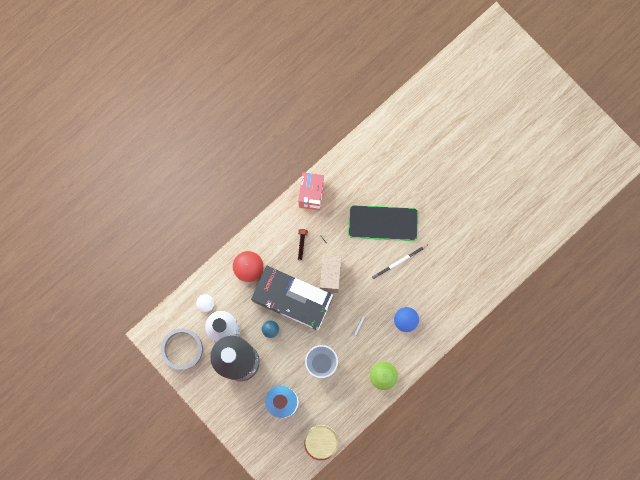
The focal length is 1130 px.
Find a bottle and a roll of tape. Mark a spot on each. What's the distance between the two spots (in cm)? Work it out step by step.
Bottle: at (234, 358), depth ≈ 225.3 cm
Roll of tape: at (165, 344), depth ≈ 254.9 cm
Offset in the image plane ≈ 17.8 cm
Depth offset = 254.9 - 225.3 = 29.6 cm
Total distance = √(offset in the image plane² + depth offset²) = √(17.8² + 29.6²) = 34.5 cm
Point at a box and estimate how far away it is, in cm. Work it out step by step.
Pixel: (330, 273)
Edge pixels: (329, 291), (332, 256)
Apparent span = √((332 - 329)² + (291 - 256)²) = 35 px
True span ≈ 7.7 cm
Depth = focal length × true span / apparent span = 1130 × 7.7 / 35 = 248.6 cm
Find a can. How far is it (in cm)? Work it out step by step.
Pixel: (321, 442)
Edge pixels: (321, 425), (321, 460)
Apparent span = 460 - 425 = 35 px
True span ≈ 7.4 cm
Depth = focal length × true span / apparent span = 1130 × 7.4 / 35 = 238.9 cm
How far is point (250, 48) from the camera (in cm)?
340.7
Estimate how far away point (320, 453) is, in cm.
242.1
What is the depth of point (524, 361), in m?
3.262
